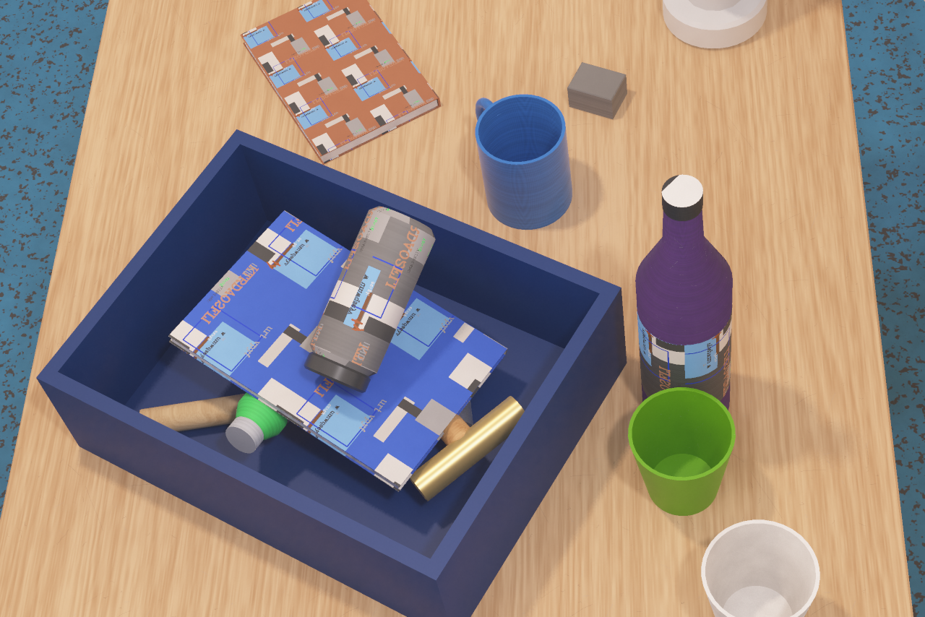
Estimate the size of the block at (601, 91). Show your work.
Actual size ≈ 5.5 cm
Opposite edges: (570, 82), (624, 98)
Size in the image = sqrt((624 - 570)^2 + (98 - 82)^2) = 56 px
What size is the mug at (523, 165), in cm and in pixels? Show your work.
Actual size ≈ 12.7 cm
Opposite edges: (516, 94), (530, 229)
Size in the image = sqrt((530 - 516)^2 + (229 - 94)^2) = 136 px
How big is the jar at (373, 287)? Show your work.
Actual size ≈ 14.8 cm
Opposite edges: (333, 380), (406, 215)
Size in the image = sqrt((406 - 333)^2 + (380 - 215)^2) = 180 px
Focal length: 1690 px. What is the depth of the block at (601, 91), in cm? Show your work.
Depth = focal length * actual size / size in the image = 1690 * 5.5 / 56 = 166.0 cm
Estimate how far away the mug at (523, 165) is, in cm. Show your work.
Depth = focal length * actual size / size in the image = 1690 * 12.7 / 136 = 157.8 cm
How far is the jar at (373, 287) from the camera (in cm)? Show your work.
Depth = focal length * actual size / size in the image = 1690 * 14.8 / 180 = 139.0 cm
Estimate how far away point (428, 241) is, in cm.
140.7
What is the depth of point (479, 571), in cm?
137.2
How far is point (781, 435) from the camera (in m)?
1.456
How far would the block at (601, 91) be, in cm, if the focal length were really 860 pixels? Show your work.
Depth = focal length * actual size / size in the image = 860 * 5.5 / 56 = 84.5 cm
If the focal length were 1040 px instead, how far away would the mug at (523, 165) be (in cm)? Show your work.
Depth = focal length * actual size / size in the image = 1040 * 12.7 / 136 = 97.1 cm
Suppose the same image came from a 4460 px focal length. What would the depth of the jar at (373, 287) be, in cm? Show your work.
Depth = focal length * actual size / size in the image = 4460 * 14.8 / 180 = 366.7 cm
